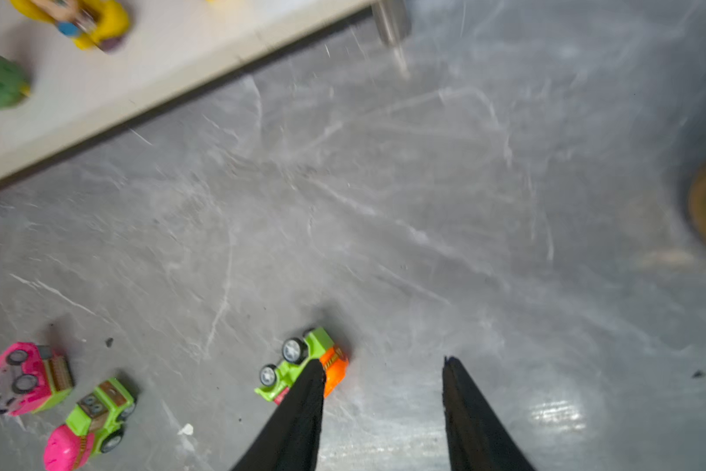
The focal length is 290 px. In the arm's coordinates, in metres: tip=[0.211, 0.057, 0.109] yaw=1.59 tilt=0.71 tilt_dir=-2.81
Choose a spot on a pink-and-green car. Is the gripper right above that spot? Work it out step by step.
Pink-and-green car: pixel (89, 435)
Going straight down, the gripper lands at: (419, 320)
Offset right in the image ≈ -0.233 m
Offset up in the image ≈ -0.076 m
Image right, in the arm's axes = (cos(yaw), sin(yaw)) = (cos(1.59), sin(1.59)) = (-0.019, 1.000)
Image up, in the arm's axes = (-sin(yaw), cos(yaw)) = (-1.000, -0.019)
Move = offset right × image right + offset up × image up = -0.233 × (-0.019, 1.000) + (-0.076) × (-1.000, -0.019) = (0.080, -0.232) m
New position = tip + move = (0.211, 0.057) + (0.080, -0.232) = (0.291, -0.175) m
Distance to move = √(0.080² + (-0.232)²) = 0.245 m
Lined up (within 0.02 m)? 0.245 ≥ 0.02, so no
